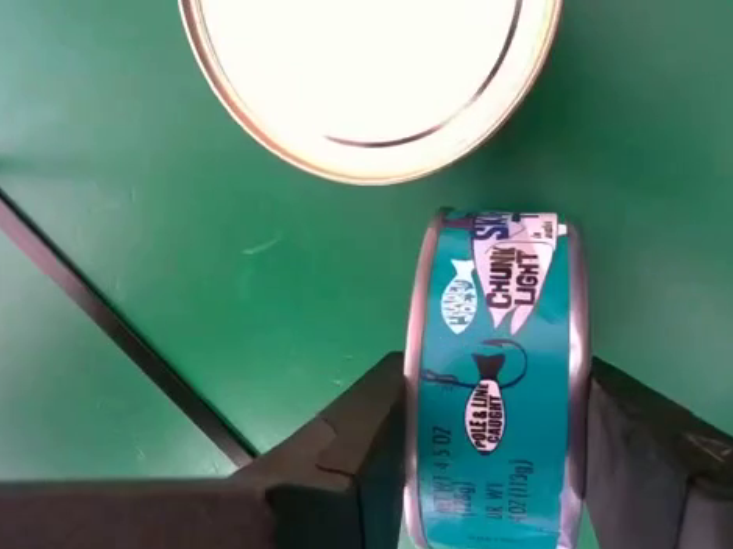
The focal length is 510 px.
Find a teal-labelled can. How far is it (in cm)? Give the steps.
Location: (496, 345)
Edge pixels: (407, 380), (586, 387)
Span in pixels = √((586 - 407)² + (387 - 380)²) = 179 px
Actual span ≈ 3.1 cm
Distance from the camera = focal length · actual span / span in pixels = 510 · 3.1 / 179 = 8.8 cm
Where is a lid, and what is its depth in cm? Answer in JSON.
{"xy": [368, 86], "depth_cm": 10.4}
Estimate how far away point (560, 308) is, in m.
0.09
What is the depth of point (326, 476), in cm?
5.8
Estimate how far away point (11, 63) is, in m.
0.17
